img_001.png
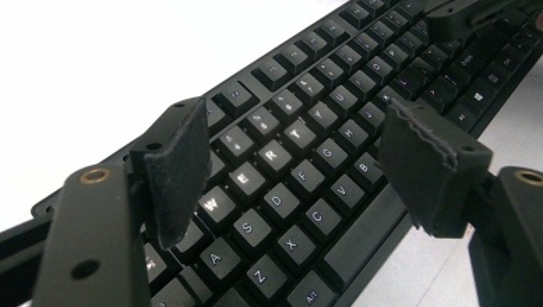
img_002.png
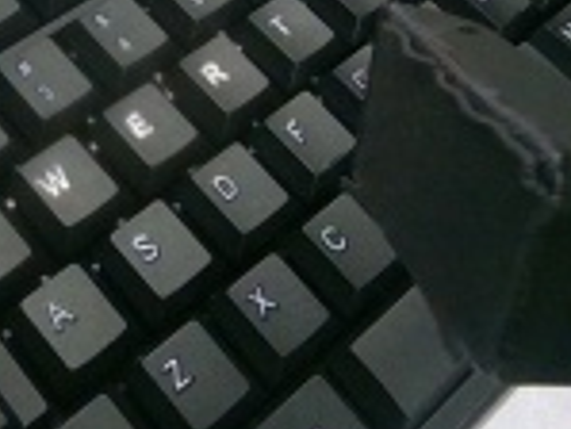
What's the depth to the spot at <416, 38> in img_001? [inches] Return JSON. {"result_in": 8.1}
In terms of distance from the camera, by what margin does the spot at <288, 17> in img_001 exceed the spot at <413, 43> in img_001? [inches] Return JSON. {"result_in": 1.2}
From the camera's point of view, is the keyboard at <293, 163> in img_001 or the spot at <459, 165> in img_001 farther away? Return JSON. {"result": "keyboard at <293, 163> in img_001"}
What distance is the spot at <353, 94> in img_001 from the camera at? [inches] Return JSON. {"result_in": 7.2}
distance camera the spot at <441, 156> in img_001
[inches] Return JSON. {"result_in": 3.1}
